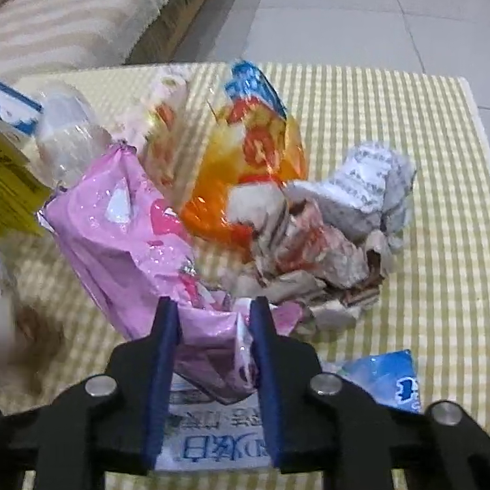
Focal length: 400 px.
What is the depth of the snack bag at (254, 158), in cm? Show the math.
True size ≈ 6.7 cm
Opposite edges: (208, 144), (306, 175)
Size in pixels = √((306 - 208)² + (175 - 144)²) = 103 px
Depth = focal length × true size / size in pixels = 400 × 6.7 / 103 = 26.0 cm
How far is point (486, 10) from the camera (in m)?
1.27
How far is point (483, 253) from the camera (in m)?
0.23
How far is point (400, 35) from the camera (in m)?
1.19
